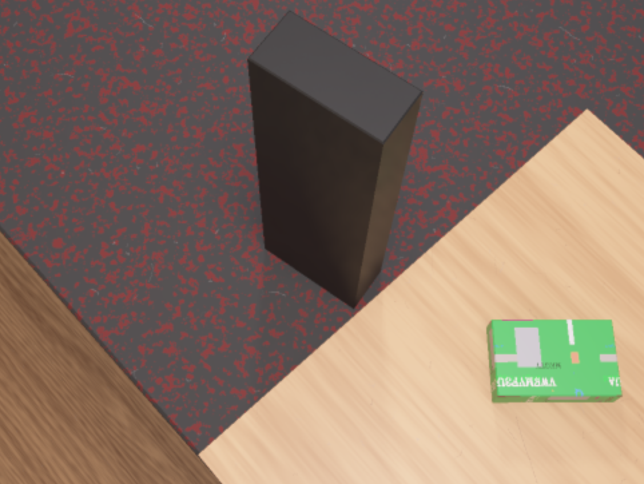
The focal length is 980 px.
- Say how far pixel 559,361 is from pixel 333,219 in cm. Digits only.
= 18.7
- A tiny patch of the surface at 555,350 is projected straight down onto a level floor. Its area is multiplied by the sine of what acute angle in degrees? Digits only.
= 90
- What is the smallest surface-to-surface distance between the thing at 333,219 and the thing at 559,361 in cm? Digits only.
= 7.8
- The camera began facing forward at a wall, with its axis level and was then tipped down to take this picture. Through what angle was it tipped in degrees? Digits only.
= 70
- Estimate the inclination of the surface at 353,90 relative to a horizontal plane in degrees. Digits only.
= 0
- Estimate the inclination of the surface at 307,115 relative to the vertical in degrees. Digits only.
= 0
